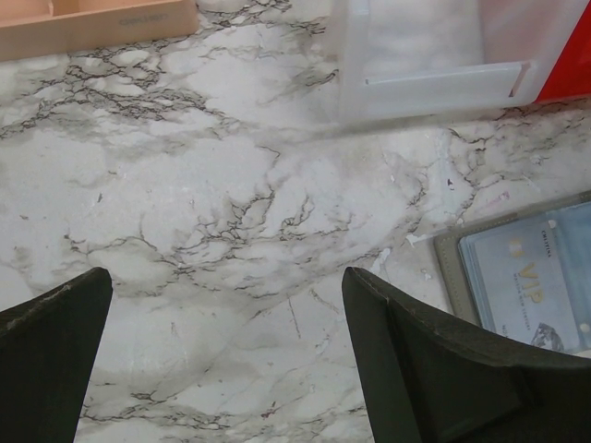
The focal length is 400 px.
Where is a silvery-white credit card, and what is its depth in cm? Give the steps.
Position in the image: (509, 254)
Opposite edges: (474, 300), (564, 281)
Apparent span = √((564 - 474)² + (300 - 281)²) = 92 px
Actual span ≈ 6.1 cm
Distance = focal length × actual span / apparent span = 400 × 6.1 / 92 = 26.5 cm
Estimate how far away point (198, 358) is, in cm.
27.6
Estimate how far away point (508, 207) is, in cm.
27.2
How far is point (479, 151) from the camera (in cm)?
27.2
